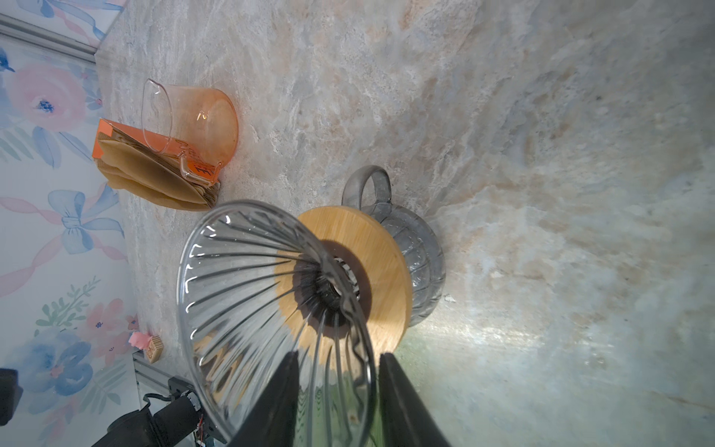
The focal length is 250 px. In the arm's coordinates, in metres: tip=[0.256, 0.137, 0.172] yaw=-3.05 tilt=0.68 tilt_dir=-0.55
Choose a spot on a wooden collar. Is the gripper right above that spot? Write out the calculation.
Wooden collar: pixel (371, 247)
Where the gripper would land: (387, 314)
Gap right in the picture ≈ -0.010 m
Gap up in the picture ≈ 0.034 m
Picture right, in the arm's axes = (cos(yaw), sin(yaw)) = (cos(-3.05), sin(-3.05)) = (-0.996, -0.091)
Picture up, in the arm's axes = (-sin(yaw), cos(yaw)) = (0.091, -0.996)
Move = gap right · picture right + gap up · picture up = -0.010 · (-0.996, -0.091) + 0.034 · (0.091, -0.996) = (0.013, -0.033) m
New position = tip + move = (0.256, 0.137) + (0.013, -0.033) = (0.269, 0.104) m
Length of the move = √(0.013² + (-0.033)²) = 0.035 m
Lined up (within 0.02 m)? 0.035 ≥ 0.02, so no
